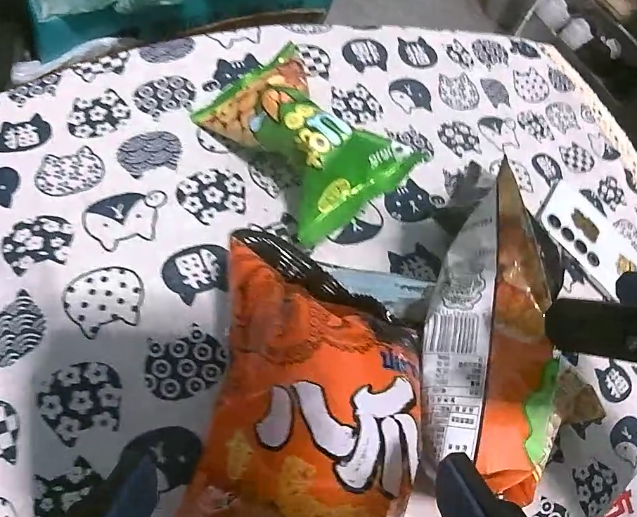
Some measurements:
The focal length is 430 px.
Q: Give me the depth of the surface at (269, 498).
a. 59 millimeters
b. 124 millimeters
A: b
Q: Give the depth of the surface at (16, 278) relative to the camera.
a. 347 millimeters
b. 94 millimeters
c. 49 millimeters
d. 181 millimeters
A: d
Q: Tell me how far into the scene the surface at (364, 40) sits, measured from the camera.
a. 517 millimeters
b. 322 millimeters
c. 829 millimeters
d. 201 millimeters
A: b
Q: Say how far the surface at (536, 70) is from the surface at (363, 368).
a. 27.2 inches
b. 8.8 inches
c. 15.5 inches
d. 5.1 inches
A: c
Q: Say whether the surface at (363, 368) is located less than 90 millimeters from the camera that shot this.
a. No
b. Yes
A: a
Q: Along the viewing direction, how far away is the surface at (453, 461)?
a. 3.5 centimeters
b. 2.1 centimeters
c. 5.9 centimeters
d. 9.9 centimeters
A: d
